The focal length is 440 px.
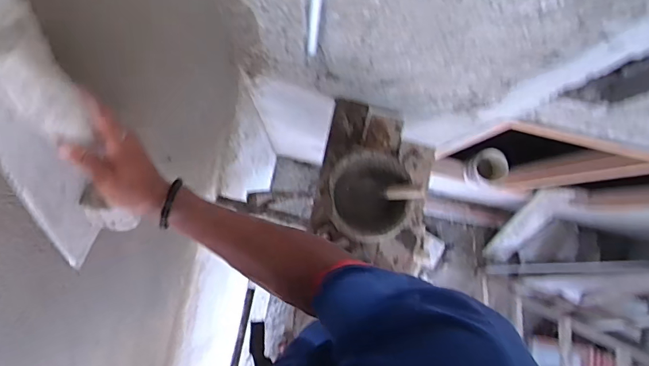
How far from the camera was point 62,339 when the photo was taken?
0.63 metres

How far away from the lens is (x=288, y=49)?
1.18 m

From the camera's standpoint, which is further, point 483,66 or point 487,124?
point 487,124

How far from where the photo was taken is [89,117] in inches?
17.46

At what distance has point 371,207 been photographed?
1.35 m

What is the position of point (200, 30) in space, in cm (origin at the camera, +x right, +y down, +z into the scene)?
(-25.5, -31.3, 91.1)

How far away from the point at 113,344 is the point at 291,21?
2.516 ft

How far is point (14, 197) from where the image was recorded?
0.46 metres

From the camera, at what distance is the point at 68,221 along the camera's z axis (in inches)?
22.11

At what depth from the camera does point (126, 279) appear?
0.80m

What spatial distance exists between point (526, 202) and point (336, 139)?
5.683 ft

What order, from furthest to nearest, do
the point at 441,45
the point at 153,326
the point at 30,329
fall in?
the point at 153,326, the point at 441,45, the point at 30,329

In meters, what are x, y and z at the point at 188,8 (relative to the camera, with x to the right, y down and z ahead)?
(-0.253, -0.323, 0.824)

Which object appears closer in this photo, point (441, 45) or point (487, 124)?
point (441, 45)

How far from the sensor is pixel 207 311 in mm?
1954

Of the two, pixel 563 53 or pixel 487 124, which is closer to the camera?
pixel 563 53

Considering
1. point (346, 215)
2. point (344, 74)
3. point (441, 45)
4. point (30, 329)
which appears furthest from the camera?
point (346, 215)

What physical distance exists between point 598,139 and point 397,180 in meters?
0.62

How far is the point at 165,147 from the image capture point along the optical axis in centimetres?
87.9

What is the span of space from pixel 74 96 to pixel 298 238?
266mm

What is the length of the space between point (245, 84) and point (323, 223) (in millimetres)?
532

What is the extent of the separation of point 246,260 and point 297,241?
64mm

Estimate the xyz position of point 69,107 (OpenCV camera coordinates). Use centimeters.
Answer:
(-24.7, -7.3, 42.8)
